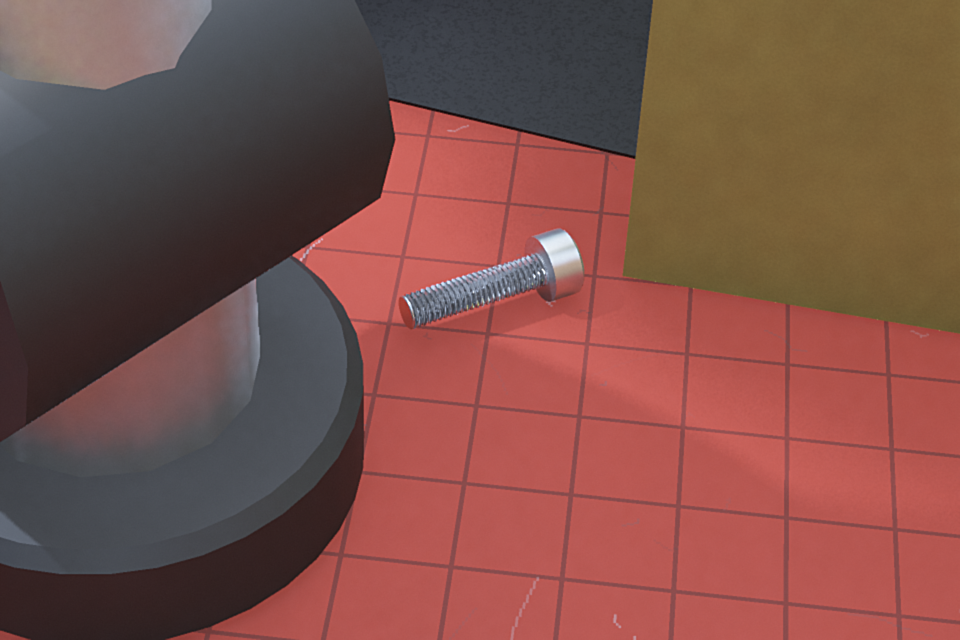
Q1. What distance is the spot at pixel (x=634, y=34) from the camera at?
A1. 66.1 centimetres

Q2. Distance of the spot at pixel (x=179, y=442) relative to the bolt at (x=537, y=271)?
A2. 12.9 centimetres

Q3. Which would the camera see as farther away: the bolt at (x=537, y=271) or the spot at pixel (x=179, y=442)?
A3. the bolt at (x=537, y=271)

